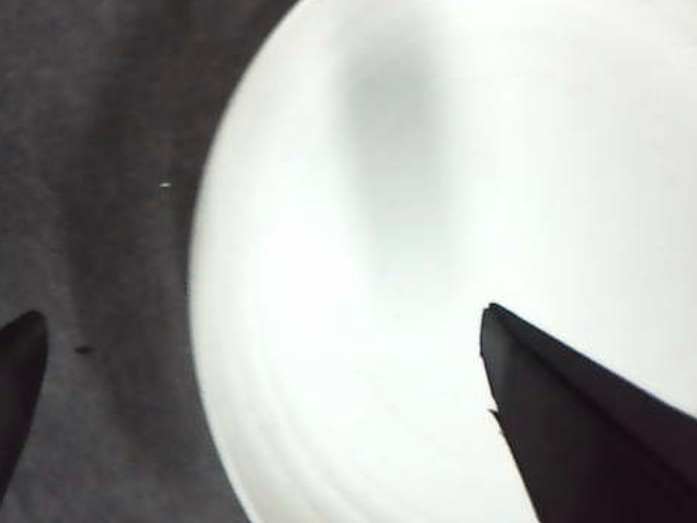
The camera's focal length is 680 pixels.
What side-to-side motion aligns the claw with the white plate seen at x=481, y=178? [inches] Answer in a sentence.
The off-center distance of the white plate seen at x=481, y=178 from the gripper centerline is 2.4 inches right.
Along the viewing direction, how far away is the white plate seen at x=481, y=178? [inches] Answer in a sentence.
Relative to the camera, the white plate seen at x=481, y=178 sits at a depth of 7.8 inches.
